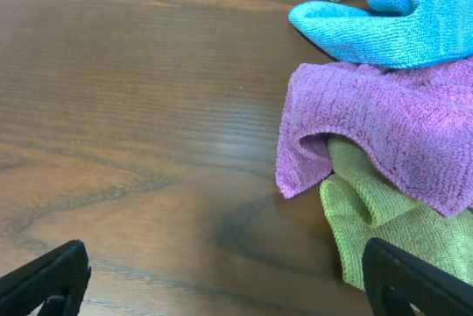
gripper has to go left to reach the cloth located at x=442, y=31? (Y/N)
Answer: N
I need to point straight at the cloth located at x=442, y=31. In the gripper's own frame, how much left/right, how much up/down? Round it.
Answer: It's 14 cm to the right and 7 cm up in the gripper's frame.
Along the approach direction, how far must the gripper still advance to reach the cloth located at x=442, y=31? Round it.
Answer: I'd say 12 cm.
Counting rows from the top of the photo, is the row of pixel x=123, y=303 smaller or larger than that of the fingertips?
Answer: The row number is larger for pixel x=123, y=303.
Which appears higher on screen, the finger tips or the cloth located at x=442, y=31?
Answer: In the frame, the cloth located at x=442, y=31 appears higher than the finger tips.
